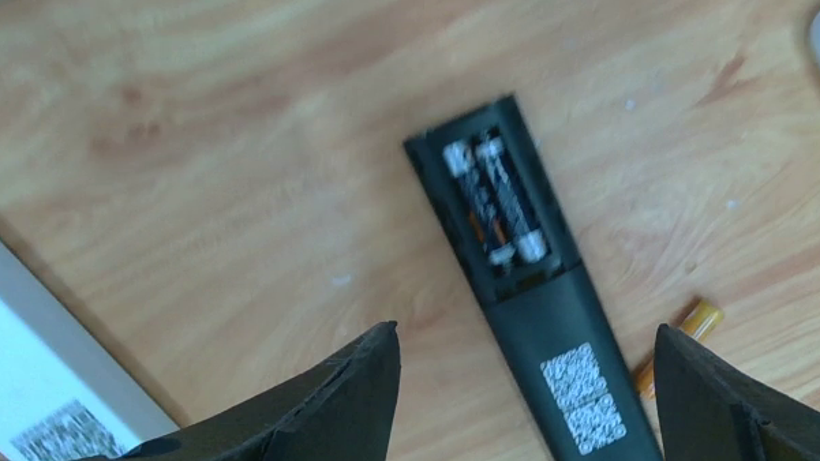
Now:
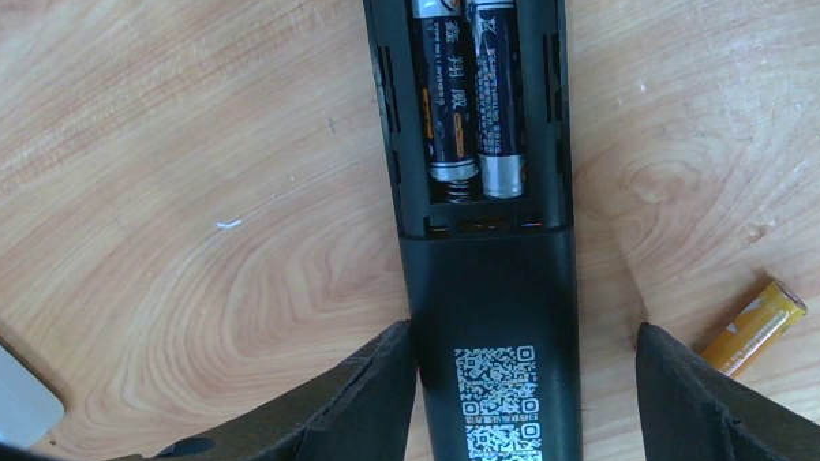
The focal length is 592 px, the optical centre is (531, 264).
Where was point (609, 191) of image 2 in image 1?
[601, 244]
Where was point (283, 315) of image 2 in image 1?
hidden
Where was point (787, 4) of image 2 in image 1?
[699, 131]
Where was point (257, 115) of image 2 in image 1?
[371, 203]
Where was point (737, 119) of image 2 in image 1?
[675, 196]
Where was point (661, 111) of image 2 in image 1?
[631, 193]
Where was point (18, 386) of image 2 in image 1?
[158, 418]
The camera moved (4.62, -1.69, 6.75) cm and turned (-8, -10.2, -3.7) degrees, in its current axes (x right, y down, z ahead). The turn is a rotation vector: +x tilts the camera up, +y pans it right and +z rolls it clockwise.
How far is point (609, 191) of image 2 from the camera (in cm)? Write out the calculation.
Match in image 1: (601, 244)
Lens distortion: small
Corrected for the turn = (601, 244) rotated by (8, 10.2, 3.7) degrees = (717, 166)
Shift in x = 717 - 609 = 108 px
Pixels from centre = 717 - 531 = 186 px
Depth = (focal length * move right - pixels from centre * move ahead) / shift = (592 * 4.62 - 186 * 6.75) / 108 = (2735.04 - 1255.5) / 108 = 1479.54 / 108 = 13.7 cm
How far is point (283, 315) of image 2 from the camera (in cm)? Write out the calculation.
Match in image 1: hidden, so can't triangulate
Depth ~ 15.4 cm
